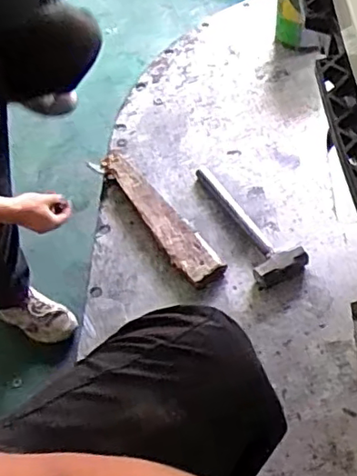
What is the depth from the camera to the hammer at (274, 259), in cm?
118.0
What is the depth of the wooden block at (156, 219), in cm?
118.5
